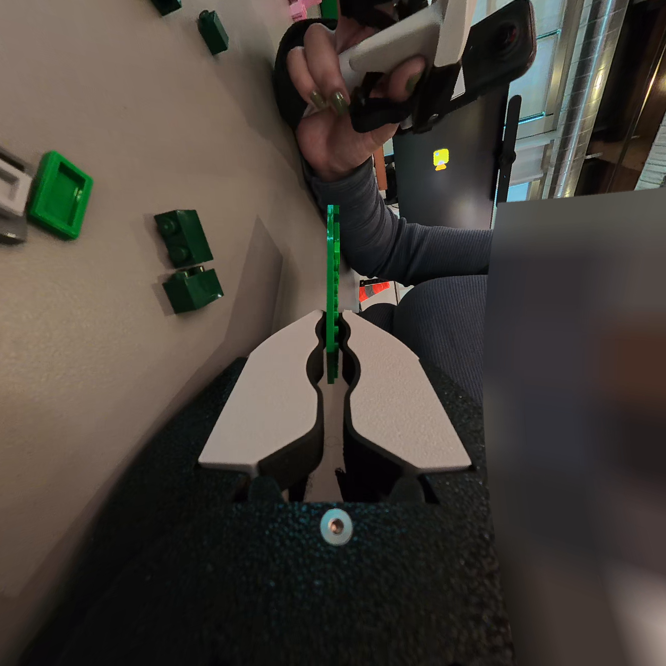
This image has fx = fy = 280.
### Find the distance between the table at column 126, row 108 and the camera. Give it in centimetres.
7.9

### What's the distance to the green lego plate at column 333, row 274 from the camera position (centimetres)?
13.1

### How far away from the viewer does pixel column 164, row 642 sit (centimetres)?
3.8

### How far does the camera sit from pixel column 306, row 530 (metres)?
0.049

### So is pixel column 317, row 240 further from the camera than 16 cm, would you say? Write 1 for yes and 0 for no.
1

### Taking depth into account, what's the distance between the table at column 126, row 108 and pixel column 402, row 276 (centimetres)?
41.0

